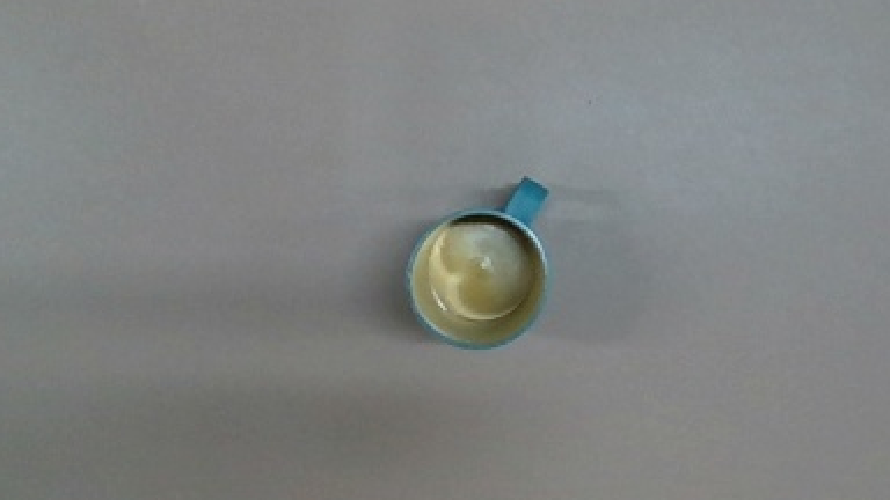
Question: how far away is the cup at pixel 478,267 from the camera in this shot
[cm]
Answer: 60.5 cm or so.

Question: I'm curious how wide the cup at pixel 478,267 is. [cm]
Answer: 8.9 cm, roughly.

